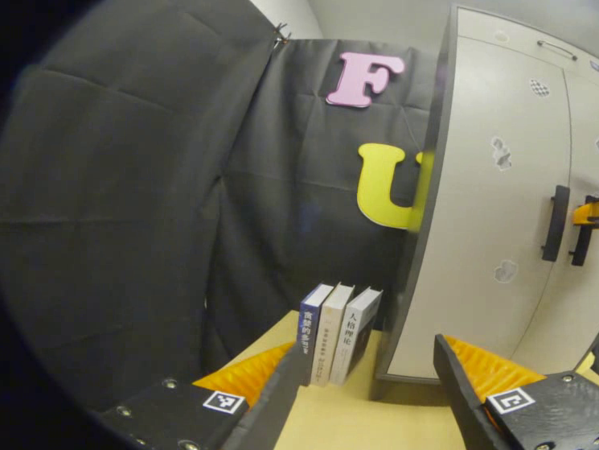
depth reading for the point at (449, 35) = 337 mm
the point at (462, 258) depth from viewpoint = 369 mm
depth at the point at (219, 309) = 1046 mm
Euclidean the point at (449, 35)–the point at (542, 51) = 241 mm
